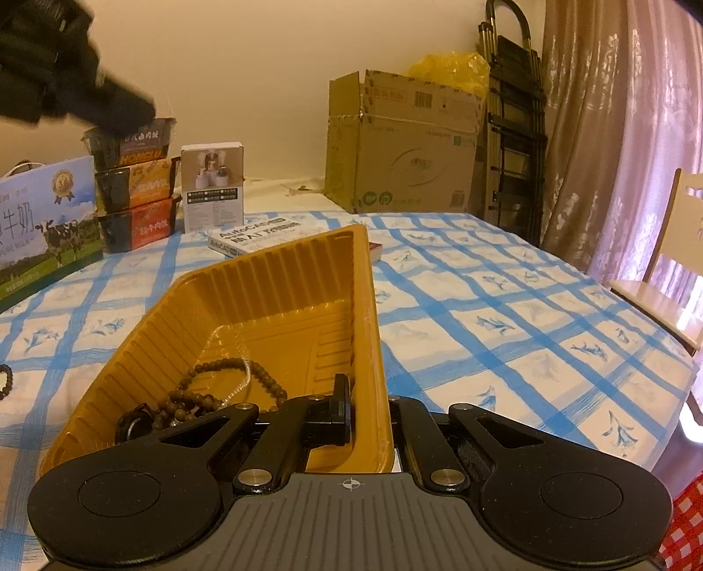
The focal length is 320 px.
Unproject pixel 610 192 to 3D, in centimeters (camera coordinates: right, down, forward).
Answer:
(122.7, -52.7, 112.5)

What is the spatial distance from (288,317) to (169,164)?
49.2 centimetres

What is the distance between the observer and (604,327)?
0.415 metres

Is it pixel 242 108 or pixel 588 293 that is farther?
pixel 242 108

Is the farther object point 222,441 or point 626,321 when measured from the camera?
point 626,321

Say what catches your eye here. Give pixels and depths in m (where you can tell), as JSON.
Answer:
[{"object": "blue-checked tablecloth", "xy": [505, 316], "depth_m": 0.422}, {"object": "cardboard box", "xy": [403, 144], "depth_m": 0.798}, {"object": "thin pale chain", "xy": [243, 381]}, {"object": "book", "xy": [254, 235], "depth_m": 0.564}, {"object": "orange ribbed plastic tray", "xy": [281, 280], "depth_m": 0.293}, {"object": "small white box", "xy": [213, 194], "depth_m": 0.609}]

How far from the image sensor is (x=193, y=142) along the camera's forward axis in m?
1.013

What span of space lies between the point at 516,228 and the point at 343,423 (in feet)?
5.810

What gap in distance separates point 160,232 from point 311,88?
34.53 inches

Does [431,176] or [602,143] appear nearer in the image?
[431,176]

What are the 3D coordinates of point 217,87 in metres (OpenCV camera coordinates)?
(-0.490, -0.796, 0.947)

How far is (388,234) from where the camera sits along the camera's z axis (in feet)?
2.256

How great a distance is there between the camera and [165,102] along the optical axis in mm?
893

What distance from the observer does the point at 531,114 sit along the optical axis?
1344 millimetres

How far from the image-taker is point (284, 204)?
890 millimetres

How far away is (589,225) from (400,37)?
4.099 ft

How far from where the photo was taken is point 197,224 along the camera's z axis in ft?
2.039

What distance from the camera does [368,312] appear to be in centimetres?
15.4
